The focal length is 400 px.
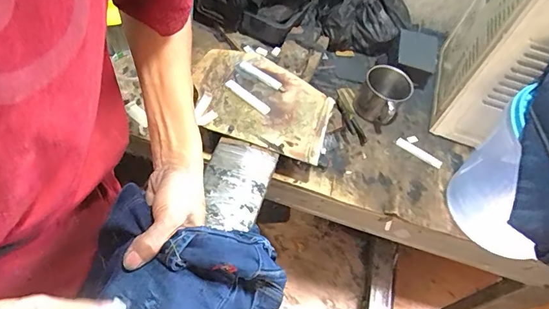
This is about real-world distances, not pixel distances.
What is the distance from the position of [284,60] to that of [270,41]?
0.189 feet

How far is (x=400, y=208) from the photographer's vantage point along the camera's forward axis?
2.238ft

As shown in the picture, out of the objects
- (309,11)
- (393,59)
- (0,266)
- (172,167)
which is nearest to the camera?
(0,266)

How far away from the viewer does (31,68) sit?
240 millimetres

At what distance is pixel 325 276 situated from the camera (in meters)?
1.445

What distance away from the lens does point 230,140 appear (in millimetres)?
630

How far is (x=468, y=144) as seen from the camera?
77.9cm

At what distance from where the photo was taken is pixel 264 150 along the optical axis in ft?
2.071

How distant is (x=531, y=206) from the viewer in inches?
19.72

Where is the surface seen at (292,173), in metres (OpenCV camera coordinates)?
(0.027, 0.032, 0.687)

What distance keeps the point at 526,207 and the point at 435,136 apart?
304 mm

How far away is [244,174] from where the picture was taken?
0.601 m

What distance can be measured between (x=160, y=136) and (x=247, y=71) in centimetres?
31.7

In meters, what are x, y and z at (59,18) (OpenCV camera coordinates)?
(-0.136, -0.087, 0.241)

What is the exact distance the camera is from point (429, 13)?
1001 millimetres

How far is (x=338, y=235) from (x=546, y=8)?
1049mm

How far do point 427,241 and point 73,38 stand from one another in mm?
643

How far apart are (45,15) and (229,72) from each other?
1.596 feet

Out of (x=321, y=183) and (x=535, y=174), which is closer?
(x=535, y=174)

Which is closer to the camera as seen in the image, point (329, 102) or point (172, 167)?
point (172, 167)

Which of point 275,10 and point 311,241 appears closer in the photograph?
point 275,10

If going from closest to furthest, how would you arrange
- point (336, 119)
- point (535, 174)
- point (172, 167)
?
1. point (172, 167)
2. point (535, 174)
3. point (336, 119)

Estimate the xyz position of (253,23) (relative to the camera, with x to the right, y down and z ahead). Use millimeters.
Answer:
(-46, -261, 814)
